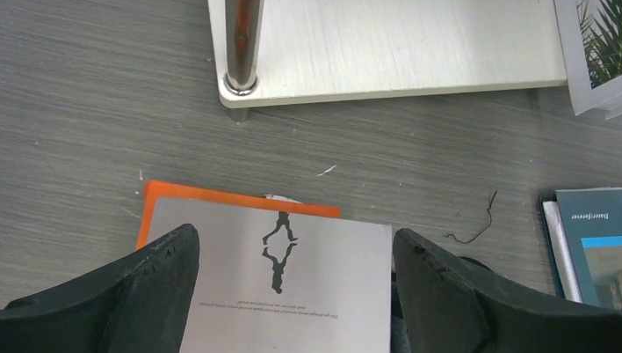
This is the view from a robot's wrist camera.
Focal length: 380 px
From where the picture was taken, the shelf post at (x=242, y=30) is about twenty-seven centimetres away.
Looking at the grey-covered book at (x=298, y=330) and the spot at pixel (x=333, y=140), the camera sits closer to the grey-covered book at (x=298, y=330).
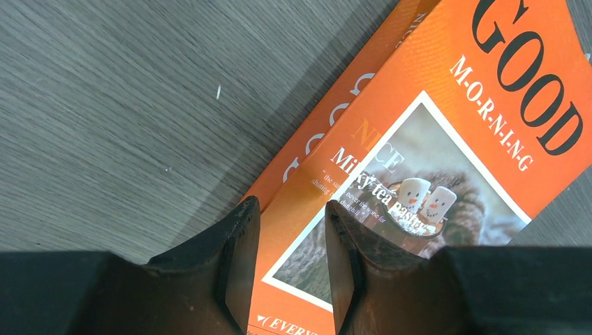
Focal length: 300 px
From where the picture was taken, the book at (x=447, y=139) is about seventeen centimetres away.
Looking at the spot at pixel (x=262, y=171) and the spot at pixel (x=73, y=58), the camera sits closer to the spot at pixel (x=73, y=58).
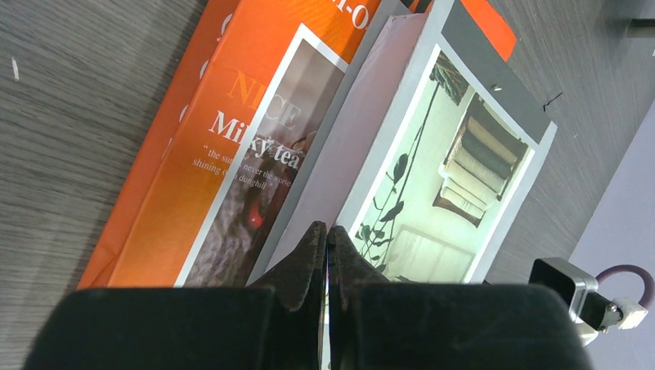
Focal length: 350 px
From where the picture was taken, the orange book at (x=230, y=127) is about fourteen centimetres away.
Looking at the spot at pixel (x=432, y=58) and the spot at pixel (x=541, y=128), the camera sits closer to the spot at pixel (x=432, y=58).
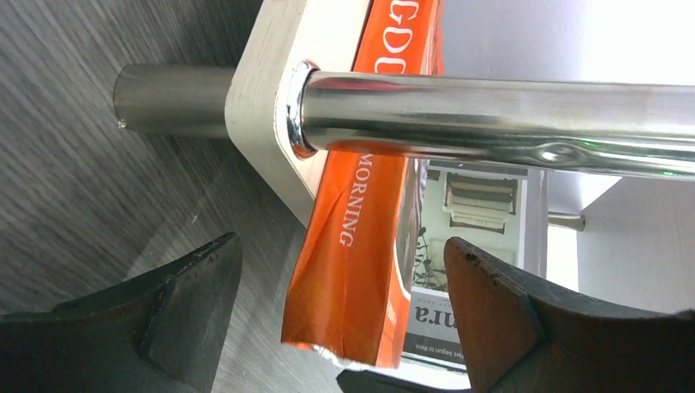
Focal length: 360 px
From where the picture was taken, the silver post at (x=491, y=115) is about nine centimetres away.
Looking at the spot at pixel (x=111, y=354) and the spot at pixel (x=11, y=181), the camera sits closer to the spot at pixel (x=111, y=354).
